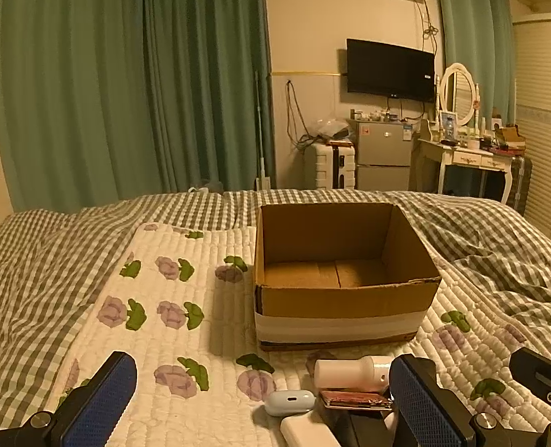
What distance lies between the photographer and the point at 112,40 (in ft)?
4.727

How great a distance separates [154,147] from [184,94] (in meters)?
0.480

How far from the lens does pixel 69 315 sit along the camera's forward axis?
0.874 ft

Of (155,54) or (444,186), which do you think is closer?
(155,54)

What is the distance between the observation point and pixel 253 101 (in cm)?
224.8

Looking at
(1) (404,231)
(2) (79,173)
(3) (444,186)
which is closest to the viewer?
(1) (404,231)

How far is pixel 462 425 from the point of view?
0.058m

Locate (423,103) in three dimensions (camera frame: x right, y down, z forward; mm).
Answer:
(1194, -1012, 2166)

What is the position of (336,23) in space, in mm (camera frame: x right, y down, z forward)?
(476, -1558, 1968)

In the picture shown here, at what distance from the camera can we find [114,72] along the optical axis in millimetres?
1522

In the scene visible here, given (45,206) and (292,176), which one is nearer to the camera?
(45,206)

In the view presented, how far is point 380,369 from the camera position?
0.970ft

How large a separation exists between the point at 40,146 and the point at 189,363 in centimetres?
118.4

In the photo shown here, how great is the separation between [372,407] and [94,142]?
159.8cm

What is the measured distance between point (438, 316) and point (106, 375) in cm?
42.8

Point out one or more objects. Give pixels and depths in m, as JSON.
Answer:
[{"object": "white charger", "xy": [309, 437], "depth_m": 0.227}, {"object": "pale blue earbud case", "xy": [289, 401], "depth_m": 0.251}, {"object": "black power bank", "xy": [363, 440], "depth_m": 0.211}, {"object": "white bottle", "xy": [350, 372], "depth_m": 0.299}]

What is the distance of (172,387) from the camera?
239 millimetres

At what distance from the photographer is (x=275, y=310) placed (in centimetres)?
32.2
